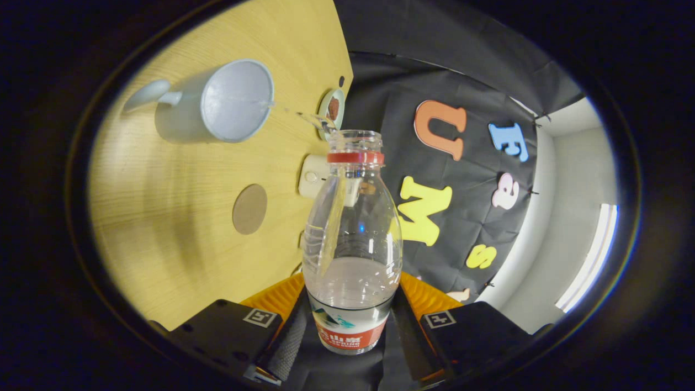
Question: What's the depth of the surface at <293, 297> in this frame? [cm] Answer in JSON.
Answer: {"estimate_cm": 9.3}

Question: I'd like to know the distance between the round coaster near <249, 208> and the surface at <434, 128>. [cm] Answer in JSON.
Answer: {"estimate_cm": 86.0}

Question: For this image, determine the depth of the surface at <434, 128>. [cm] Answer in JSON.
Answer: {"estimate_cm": 75.9}

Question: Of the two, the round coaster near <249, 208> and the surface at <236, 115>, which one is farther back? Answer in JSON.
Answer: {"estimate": "round coaster near <249, 208>"}

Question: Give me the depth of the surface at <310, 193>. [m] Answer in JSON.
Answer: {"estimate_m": 0.472}

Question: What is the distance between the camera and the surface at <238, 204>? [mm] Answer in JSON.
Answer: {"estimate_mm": 257}

